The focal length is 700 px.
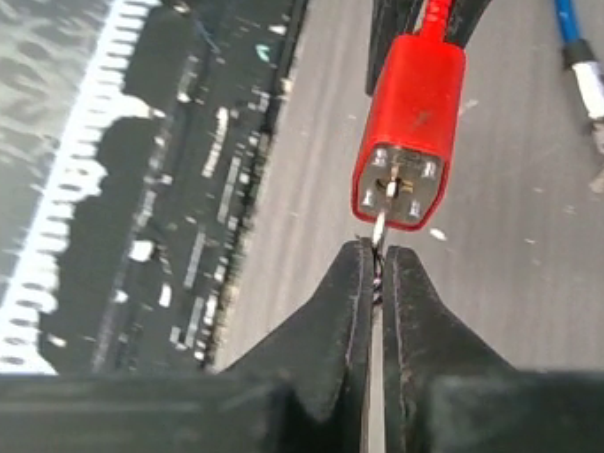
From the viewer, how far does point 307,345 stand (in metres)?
0.093

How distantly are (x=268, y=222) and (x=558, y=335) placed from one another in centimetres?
19.0

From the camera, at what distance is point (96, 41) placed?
0.500 m

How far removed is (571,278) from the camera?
40.9 cm

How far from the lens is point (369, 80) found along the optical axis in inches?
7.76

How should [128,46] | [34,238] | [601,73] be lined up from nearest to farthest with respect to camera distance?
[601,73] < [34,238] < [128,46]

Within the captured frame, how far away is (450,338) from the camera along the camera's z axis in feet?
0.304

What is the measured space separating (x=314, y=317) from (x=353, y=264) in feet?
0.096

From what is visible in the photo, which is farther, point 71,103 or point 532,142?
point 71,103

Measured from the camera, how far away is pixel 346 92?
46.7 centimetres

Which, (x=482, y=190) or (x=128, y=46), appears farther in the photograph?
(x=128, y=46)

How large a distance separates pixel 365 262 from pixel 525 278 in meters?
0.308

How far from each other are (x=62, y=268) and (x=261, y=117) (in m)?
0.155

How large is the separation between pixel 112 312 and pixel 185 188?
0.087 m

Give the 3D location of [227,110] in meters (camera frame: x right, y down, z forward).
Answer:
(-0.049, -0.078, 0.473)

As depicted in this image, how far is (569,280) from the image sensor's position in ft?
1.342

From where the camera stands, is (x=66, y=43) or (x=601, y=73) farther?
(x=66, y=43)

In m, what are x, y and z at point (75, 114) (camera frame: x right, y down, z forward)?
(-0.151, -0.076, 0.484)

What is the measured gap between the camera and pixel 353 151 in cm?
45.3

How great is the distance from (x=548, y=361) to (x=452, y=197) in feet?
0.378

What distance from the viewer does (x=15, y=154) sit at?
0.481 meters

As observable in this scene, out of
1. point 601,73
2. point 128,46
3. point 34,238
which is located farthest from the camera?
point 128,46

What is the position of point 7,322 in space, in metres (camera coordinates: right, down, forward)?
(-0.175, 0.057, 0.446)
